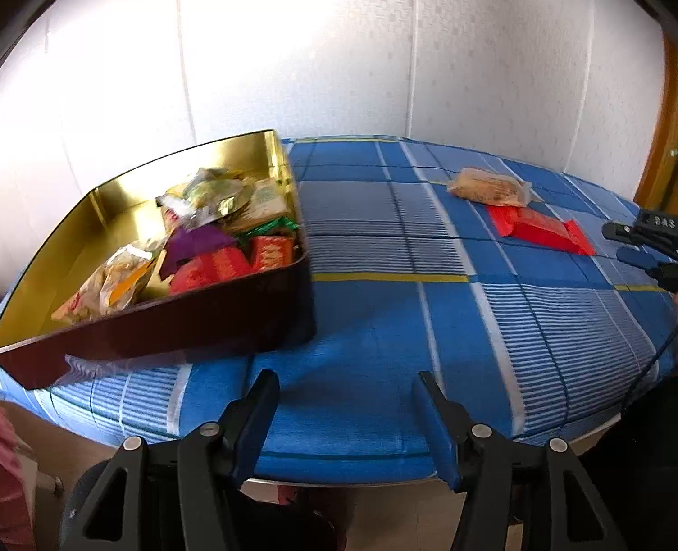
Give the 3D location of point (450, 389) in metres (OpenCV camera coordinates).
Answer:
(0.054, 0.054, 0.117)

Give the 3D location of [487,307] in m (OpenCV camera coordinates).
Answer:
(0.093, 0.019, 0.155)

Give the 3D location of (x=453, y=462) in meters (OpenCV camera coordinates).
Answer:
(0.032, 0.051, 0.059)

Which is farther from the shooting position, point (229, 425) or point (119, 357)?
point (119, 357)

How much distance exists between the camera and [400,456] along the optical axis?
0.098 m

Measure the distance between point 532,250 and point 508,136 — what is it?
1.228 ft

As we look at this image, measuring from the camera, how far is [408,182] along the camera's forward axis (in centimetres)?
28.7

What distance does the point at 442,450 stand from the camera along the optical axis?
6.8 cm

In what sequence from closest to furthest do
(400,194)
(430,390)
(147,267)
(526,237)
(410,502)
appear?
(430,390), (147,267), (526,237), (400,194), (410,502)

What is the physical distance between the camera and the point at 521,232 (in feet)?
0.697

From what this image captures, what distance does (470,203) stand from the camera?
0.839 ft

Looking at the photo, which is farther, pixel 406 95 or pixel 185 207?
pixel 406 95

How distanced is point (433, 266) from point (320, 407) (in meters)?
0.121

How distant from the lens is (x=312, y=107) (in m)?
0.411

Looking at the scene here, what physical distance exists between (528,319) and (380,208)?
154 millimetres

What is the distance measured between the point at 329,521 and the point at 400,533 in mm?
173

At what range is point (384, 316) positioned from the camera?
152 millimetres

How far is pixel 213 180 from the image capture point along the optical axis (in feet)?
0.514

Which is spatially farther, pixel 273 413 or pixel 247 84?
pixel 247 84

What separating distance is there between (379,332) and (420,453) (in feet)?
0.218

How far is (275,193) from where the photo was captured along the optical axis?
219mm

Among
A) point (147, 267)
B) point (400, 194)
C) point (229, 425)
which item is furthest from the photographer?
point (400, 194)

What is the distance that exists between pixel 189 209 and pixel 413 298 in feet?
0.475
